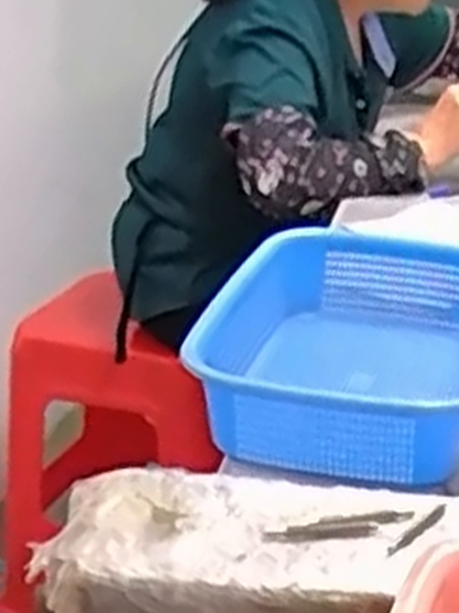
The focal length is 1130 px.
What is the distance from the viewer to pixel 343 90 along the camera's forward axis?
1387mm

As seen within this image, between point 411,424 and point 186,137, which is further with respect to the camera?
point 186,137

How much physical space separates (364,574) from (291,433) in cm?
16.0

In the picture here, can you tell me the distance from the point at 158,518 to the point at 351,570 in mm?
110

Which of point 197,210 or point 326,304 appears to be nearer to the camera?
point 326,304

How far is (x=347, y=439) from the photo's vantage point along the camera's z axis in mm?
697

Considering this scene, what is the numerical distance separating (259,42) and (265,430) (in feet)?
2.271

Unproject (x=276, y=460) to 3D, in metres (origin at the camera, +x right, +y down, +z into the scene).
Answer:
(0.030, 0.099, 0.732)

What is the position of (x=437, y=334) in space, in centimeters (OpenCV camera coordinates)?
(16.6, 2.2, 90.1)

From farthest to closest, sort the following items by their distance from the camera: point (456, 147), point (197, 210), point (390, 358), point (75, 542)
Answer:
point (197, 210), point (456, 147), point (390, 358), point (75, 542)

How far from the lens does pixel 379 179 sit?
127.8 centimetres

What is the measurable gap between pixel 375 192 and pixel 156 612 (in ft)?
2.612

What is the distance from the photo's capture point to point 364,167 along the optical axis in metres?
1.280

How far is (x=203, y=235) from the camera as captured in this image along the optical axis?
1.443m

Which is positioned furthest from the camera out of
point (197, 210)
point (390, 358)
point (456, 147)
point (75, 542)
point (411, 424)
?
point (197, 210)

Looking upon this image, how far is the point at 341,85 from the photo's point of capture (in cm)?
138.5

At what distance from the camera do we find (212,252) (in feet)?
4.733

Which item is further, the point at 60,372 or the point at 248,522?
the point at 60,372

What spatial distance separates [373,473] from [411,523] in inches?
3.67

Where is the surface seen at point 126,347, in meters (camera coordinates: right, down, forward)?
(-0.136, 0.056, 1.533)

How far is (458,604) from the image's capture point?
0.529 metres

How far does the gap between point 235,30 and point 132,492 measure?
802mm

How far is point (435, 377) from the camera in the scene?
86.6cm
